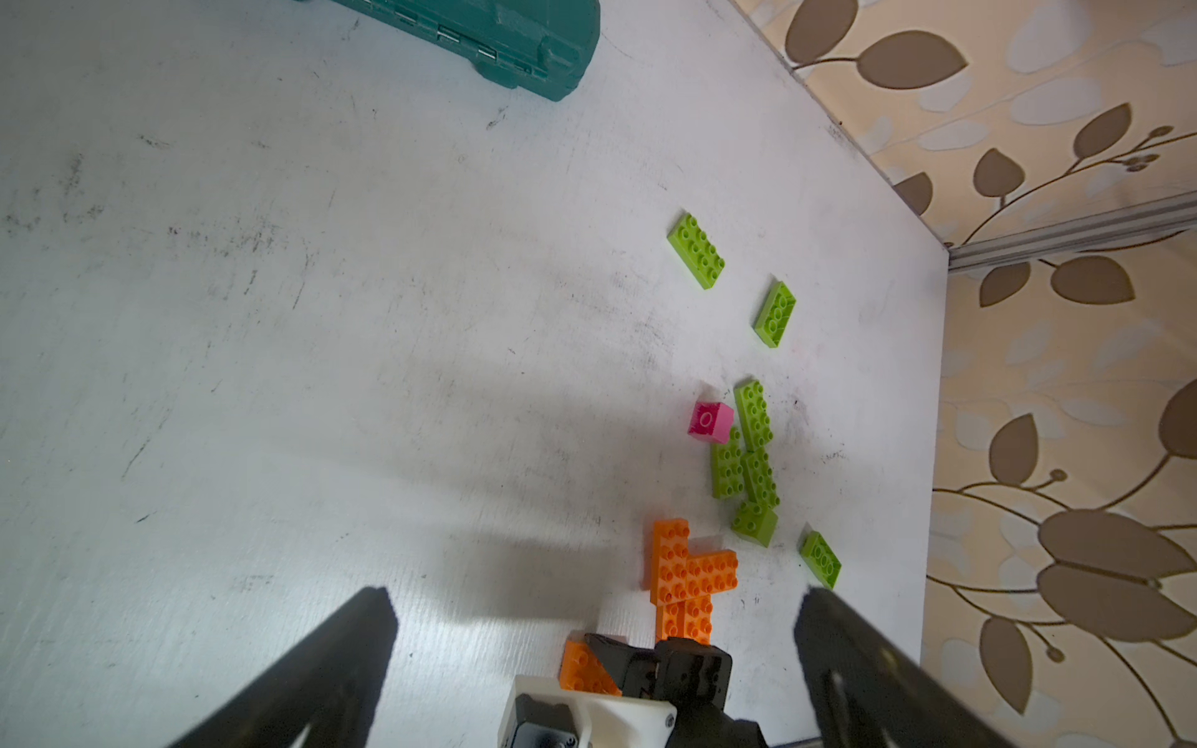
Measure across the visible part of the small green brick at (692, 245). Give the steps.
Actual span ≈ 6.3 cm
Edges: (677, 224), (717, 279)
Apparent span = √((717 − 677)² + (279 − 224)²) = 68 px
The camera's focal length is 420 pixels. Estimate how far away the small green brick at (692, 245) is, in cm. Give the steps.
Distance from the camera = focal length × actual span / apparent span = 420 × 6.3 / 68 = 38.9 cm
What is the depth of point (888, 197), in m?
0.622
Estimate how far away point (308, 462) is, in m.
0.238
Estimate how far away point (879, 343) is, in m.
0.590
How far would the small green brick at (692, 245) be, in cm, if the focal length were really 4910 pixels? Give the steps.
Distance from the camera = focal length × actual span / apparent span = 4910 × 6.3 / 68 = 454.9 cm
